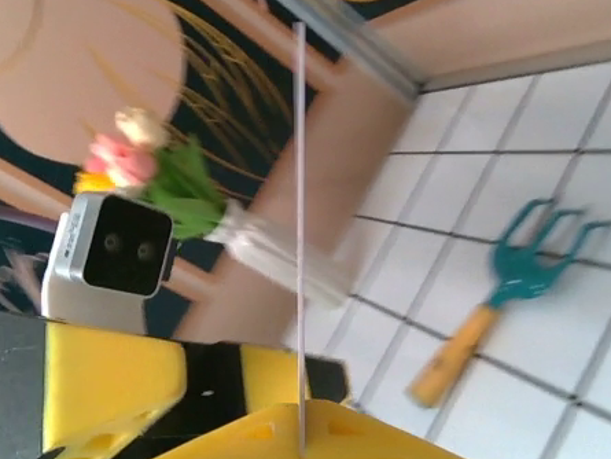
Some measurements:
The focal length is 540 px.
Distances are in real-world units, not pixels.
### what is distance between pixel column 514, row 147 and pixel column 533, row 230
Best guess: 119mm.

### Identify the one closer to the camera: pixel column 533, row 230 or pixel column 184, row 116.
That's pixel column 533, row 230.

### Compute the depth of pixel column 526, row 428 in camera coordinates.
Close to 389mm.

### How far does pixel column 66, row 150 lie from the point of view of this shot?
Its depth is about 659mm.

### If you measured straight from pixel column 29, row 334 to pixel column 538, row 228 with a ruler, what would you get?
Just about 420mm.

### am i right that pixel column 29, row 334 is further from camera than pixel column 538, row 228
No.

